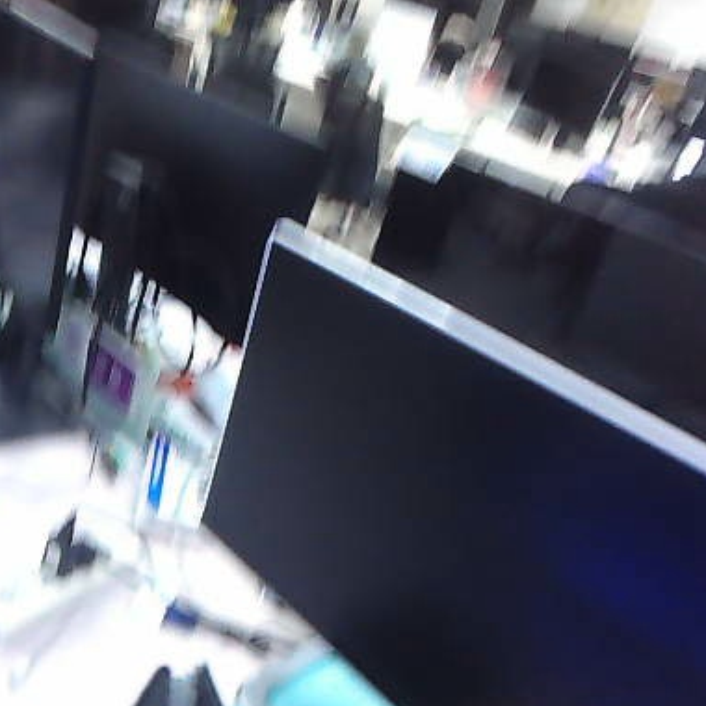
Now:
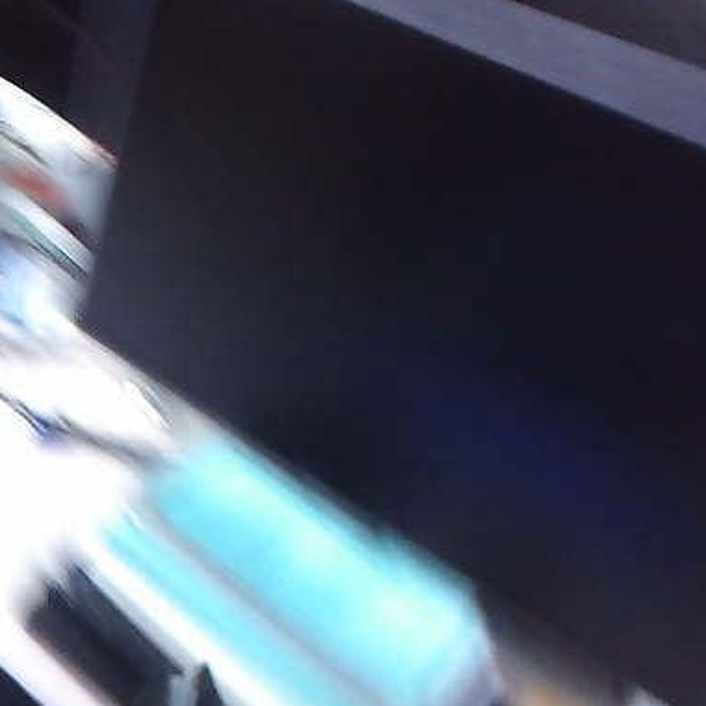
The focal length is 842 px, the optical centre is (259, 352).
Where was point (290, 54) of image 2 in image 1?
[385, 363]
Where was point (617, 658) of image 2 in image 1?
out of view
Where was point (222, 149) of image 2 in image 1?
[332, 421]
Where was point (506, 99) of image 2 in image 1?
[543, 421]
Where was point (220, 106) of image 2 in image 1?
[332, 390]
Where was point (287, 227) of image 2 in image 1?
[381, 486]
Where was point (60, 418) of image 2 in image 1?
[192, 601]
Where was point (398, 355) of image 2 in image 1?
[468, 600]
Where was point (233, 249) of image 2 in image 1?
[339, 496]
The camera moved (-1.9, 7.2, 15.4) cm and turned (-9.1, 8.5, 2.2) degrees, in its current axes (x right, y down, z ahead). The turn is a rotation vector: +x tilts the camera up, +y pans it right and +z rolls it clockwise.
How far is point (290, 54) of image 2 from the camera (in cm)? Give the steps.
Same point in image 1: (385, 363)
Lens distortion: small
Corrected for the turn = (385, 363) rotated by (9.1, -8.5, -2.2) degrees = (257, 226)
Parallax in y = 226 − 54 = 172 px
Pixels from centre = 226 − 352 = -126 px
Depth = (focal length × move down − pixels from centre × move ahead) ÷ parallax = (842 × 7.2 − (-126) × 15.4) ÷ 172 = (6062.4 − (-1940.4)) ÷ 172 = 8002.8 ÷ 172 = 46.5 cm
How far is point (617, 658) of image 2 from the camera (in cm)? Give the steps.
Same point in image 1: out of view, so can't triangulate
Depth ≈ 46.8 cm
